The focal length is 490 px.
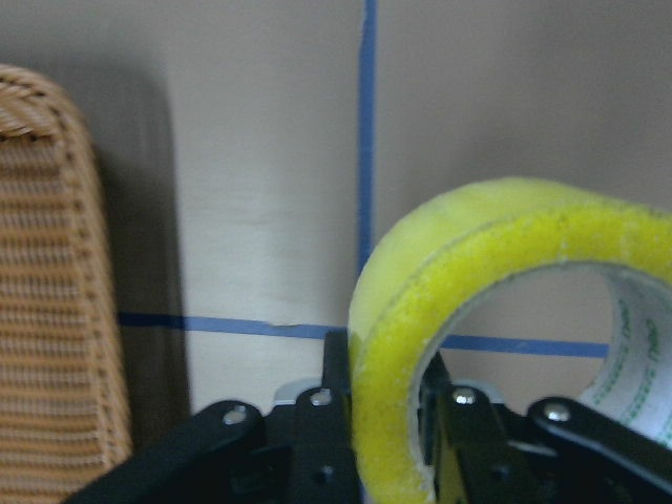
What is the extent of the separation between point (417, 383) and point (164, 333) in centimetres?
24.3

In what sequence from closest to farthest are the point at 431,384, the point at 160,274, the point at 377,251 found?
1. the point at 431,384
2. the point at 377,251
3. the point at 160,274

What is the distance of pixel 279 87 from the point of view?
11.45 inches

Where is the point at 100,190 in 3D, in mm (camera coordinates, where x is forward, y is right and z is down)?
(284, -142, -34)

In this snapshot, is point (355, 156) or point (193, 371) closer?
point (355, 156)

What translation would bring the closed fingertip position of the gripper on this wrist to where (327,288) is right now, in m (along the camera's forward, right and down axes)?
(0.153, -0.023, -0.014)

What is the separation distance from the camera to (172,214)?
0.31 meters

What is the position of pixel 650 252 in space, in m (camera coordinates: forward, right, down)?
(0.115, 0.072, 0.001)

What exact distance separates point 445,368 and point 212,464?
0.218 ft

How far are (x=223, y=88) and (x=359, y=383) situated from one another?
22.6 cm

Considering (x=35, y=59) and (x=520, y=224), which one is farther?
(x=35, y=59)

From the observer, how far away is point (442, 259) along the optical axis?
0.11 metres

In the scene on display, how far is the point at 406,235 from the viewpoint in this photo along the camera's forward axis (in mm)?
140

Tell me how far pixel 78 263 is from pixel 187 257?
0.206 ft

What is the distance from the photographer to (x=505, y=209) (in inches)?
4.63

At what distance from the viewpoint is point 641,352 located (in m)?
0.17

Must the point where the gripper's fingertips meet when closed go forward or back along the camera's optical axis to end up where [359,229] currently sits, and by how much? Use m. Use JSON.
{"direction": "forward", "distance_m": 0.145}

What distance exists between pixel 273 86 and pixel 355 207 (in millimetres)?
87

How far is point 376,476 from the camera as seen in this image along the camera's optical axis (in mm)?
130

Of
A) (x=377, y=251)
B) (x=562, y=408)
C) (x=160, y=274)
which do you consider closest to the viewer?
(x=562, y=408)

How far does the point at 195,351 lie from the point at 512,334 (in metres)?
0.21

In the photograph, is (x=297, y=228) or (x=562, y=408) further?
(x=297, y=228)

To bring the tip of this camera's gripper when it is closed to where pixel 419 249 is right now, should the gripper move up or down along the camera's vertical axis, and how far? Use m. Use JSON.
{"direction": "up", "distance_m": 0.039}

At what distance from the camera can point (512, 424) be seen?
10.8 cm

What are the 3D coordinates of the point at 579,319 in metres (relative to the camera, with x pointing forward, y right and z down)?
(0.308, 0.147, 0.044)

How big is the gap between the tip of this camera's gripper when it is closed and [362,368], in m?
0.04

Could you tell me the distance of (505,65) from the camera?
28.3 cm
